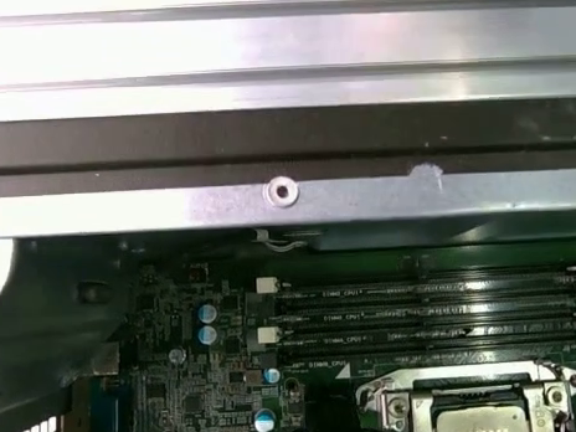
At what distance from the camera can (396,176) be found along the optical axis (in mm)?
79

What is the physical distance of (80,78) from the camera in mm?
257

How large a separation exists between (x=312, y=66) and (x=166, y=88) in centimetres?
7.9

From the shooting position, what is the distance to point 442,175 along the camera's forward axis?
79mm

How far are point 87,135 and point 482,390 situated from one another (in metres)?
0.200

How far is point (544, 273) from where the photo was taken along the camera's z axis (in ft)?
0.735

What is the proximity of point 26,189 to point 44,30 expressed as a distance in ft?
0.732

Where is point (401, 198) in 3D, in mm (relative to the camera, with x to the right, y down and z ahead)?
(18, -3, 78)

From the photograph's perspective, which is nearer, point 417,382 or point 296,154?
point 296,154

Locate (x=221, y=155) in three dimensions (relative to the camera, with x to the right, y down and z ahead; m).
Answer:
(-0.010, -0.010, 0.078)

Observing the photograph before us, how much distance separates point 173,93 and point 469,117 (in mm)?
208

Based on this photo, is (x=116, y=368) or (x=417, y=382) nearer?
(x=116, y=368)

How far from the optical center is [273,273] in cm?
22.6

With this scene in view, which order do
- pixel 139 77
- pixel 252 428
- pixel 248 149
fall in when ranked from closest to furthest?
1. pixel 248 149
2. pixel 252 428
3. pixel 139 77

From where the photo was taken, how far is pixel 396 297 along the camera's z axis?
22.4cm

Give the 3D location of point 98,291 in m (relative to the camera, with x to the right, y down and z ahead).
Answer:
(-0.056, 0.022, 0.146)

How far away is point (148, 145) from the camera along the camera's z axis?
7.8 centimetres

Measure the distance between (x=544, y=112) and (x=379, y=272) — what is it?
0.153 metres

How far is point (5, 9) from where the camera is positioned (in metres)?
0.261

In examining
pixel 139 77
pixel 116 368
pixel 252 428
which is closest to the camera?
pixel 116 368

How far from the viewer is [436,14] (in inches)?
10.79

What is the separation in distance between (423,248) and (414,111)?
15.7cm

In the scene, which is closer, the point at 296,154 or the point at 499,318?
the point at 296,154
